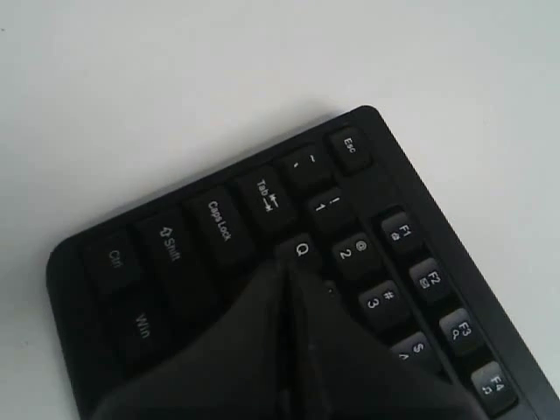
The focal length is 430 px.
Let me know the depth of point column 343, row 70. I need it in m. 0.195
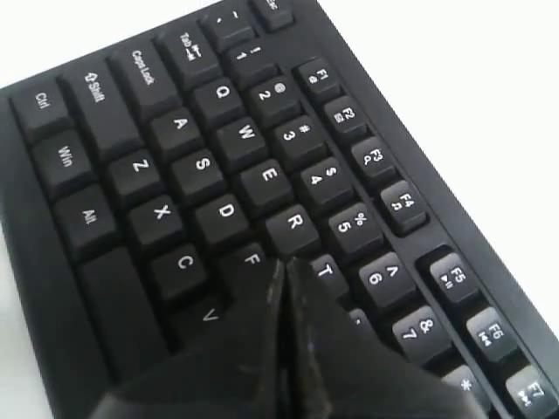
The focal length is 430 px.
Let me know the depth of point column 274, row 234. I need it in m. 0.140
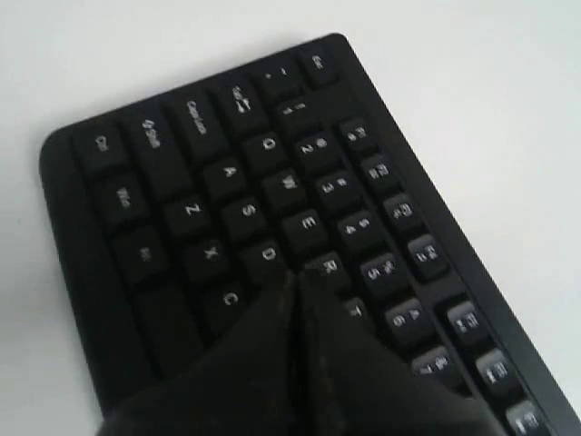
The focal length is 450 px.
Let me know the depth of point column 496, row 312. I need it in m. 0.165
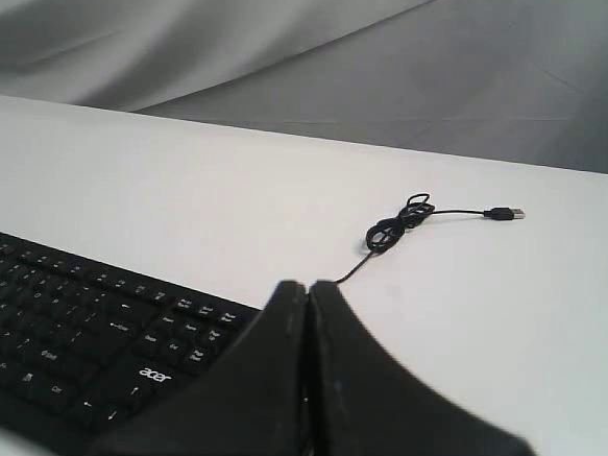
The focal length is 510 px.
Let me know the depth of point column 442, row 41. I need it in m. 0.790
